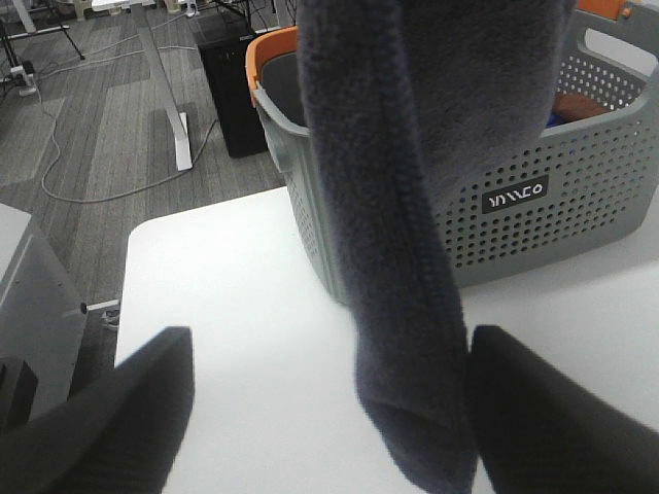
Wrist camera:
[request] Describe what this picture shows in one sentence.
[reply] A dark grey cloth hangs in front of a grey perforated plastic basket on a white table, with the blurry dark tips of a gripper at the lower edges.
[request] Camera-wise, the basket near x=514, y=195 or the spot at x=78, y=170, which is closer?
[reply] the basket near x=514, y=195
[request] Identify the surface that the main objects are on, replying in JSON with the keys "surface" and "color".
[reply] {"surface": "table", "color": "white"}
[request] camera distance: the spot at x=38, y=182 less than the spot at x=89, y=109?
[reply] yes
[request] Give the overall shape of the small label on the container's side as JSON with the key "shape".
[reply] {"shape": "rectangle"}
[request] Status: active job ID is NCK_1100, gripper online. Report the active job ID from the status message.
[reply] NCK_1100
